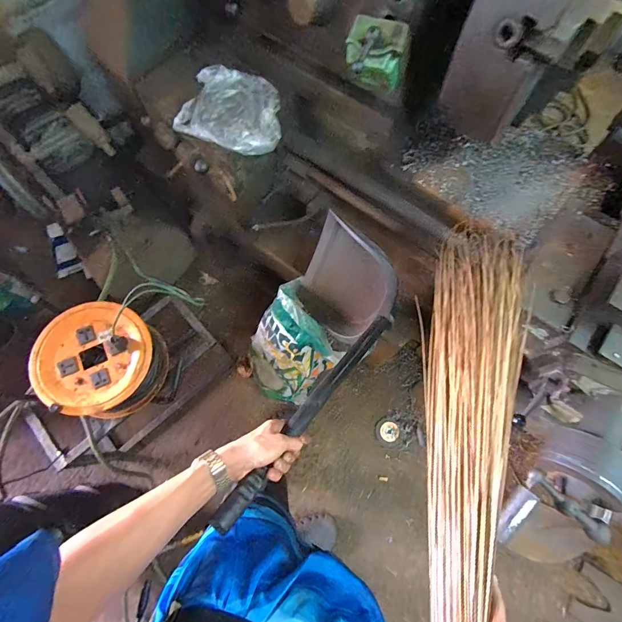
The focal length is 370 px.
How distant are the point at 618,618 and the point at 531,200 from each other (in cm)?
133.1

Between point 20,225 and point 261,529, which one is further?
point 20,225

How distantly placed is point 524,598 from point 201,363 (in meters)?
1.287

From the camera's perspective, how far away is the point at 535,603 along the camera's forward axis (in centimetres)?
113.2

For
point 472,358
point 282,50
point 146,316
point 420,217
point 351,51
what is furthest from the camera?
point 146,316

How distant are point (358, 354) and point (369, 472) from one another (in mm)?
751

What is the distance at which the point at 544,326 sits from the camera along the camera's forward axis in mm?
605

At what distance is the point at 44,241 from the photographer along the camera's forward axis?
4.901 ft

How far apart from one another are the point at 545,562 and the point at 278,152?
147.8 cm

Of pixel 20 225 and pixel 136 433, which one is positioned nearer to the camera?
pixel 136 433

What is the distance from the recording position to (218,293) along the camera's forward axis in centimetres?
154.2

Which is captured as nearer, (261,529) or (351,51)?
(261,529)

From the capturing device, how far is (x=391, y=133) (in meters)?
0.866

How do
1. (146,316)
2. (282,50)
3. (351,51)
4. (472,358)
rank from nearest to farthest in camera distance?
(472,358)
(351,51)
(282,50)
(146,316)

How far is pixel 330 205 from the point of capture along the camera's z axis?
3.205 ft

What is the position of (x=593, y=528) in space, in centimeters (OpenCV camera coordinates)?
(38.7, 29.9, 50.6)

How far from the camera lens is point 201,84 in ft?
2.772

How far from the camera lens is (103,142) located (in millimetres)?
967

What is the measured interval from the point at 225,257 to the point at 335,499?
3.264 ft

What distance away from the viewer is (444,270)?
529 mm

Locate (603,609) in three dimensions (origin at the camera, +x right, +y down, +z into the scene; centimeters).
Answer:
(90.9, 92.9, 114.7)

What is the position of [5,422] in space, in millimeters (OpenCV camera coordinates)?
(-840, 307, 1014)

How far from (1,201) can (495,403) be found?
1.765m
